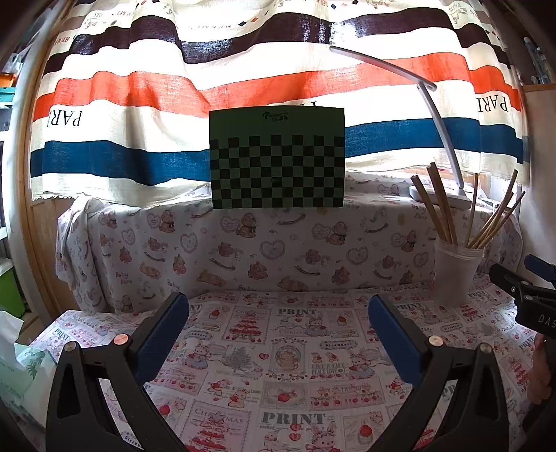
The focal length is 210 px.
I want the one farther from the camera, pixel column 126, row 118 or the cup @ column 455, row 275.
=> pixel column 126, row 118
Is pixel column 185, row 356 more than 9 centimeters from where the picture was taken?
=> yes
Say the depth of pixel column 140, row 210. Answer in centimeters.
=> around 30.3 centimeters
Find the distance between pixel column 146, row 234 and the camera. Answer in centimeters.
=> around 31.3 centimeters
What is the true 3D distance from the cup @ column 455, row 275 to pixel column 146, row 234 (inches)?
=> around 19.6 inches
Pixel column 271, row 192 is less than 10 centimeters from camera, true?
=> no
